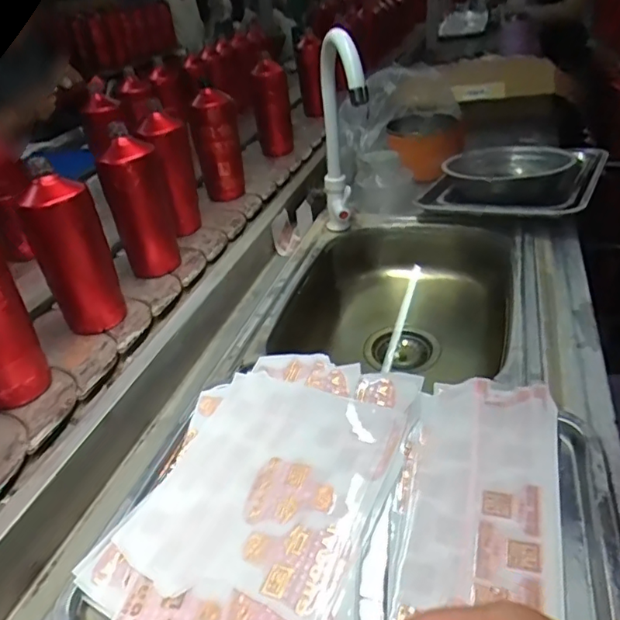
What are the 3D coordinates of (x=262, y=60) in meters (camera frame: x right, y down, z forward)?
(-0.099, -0.521, 1.122)

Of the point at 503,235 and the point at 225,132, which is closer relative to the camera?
the point at 503,235

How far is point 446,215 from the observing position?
86.1 cm

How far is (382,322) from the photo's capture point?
33.25 inches

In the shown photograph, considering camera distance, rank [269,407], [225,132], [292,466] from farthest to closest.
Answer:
1. [225,132]
2. [269,407]
3. [292,466]

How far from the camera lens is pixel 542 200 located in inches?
32.93

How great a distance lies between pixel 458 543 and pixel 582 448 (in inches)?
5.72

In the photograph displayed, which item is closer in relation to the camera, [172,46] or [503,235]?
[503,235]

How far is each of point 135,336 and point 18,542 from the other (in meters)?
0.261

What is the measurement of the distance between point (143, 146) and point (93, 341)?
270 millimetres

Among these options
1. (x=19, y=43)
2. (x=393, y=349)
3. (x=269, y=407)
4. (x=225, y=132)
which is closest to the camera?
(x=269, y=407)

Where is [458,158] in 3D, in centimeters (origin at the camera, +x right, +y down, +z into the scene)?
(26.6, -27.1, 96.7)

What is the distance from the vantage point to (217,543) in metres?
0.437

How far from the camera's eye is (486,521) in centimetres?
42.4

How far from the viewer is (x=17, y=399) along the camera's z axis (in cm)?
58.1

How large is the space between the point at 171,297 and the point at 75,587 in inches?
15.31

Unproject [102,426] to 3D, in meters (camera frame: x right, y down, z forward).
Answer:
(-0.208, 0.117, 0.543)

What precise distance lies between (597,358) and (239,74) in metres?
1.248

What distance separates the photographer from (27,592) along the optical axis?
0.460m

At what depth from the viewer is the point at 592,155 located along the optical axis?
97.6 centimetres

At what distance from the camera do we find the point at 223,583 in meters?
0.409

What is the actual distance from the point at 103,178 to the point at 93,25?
5.433 ft

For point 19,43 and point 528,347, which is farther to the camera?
point 19,43
